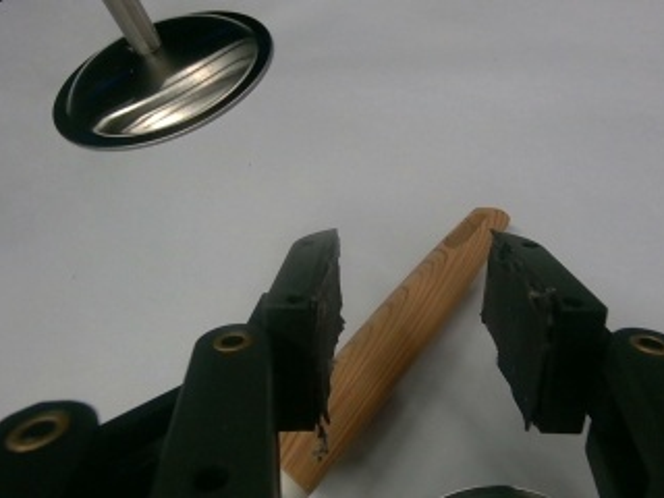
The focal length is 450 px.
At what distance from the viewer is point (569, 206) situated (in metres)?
0.178

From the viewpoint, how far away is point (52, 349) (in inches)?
7.66

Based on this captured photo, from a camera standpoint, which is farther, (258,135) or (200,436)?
(258,135)

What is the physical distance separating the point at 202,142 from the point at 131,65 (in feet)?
0.306

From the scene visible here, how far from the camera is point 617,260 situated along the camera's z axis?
16.0 cm

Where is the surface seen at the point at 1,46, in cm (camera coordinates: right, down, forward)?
(-26.8, -16.5, 38.7)

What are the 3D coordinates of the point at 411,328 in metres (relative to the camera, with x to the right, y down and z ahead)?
(0.026, 0.026, 0.143)

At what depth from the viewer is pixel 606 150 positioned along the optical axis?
0.191 meters

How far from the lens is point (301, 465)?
12.5cm

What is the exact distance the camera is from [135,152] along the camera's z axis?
0.262 m

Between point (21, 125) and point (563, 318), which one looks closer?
point (563, 318)

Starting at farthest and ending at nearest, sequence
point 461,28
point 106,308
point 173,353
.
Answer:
1. point 461,28
2. point 106,308
3. point 173,353

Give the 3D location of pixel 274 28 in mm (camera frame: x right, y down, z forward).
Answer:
(-39, -152, 314)

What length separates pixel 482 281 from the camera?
0.549ft

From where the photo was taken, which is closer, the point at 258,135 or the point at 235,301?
the point at 235,301

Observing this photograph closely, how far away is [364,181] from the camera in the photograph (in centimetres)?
21.1

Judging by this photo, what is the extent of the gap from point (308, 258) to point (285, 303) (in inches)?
0.73

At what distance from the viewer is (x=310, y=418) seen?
0.257ft

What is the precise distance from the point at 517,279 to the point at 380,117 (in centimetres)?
16.9

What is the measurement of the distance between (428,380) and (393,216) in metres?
0.074

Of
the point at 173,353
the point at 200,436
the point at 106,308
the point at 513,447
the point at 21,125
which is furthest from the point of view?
the point at 21,125

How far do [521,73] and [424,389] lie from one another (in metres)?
0.177

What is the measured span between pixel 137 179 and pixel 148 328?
9.5cm
